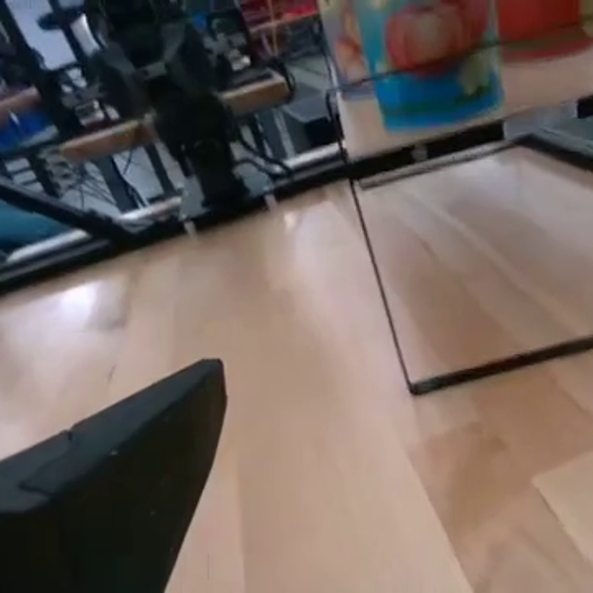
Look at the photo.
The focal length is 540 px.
If the gripper were to line up with the black frame bar at (471, 137), would it shift left or right?

Right.

Would a 12 cm advance of the TCP along its approach vector fall short of the black frame bar at (471, 137)? (yes/no)

Yes.

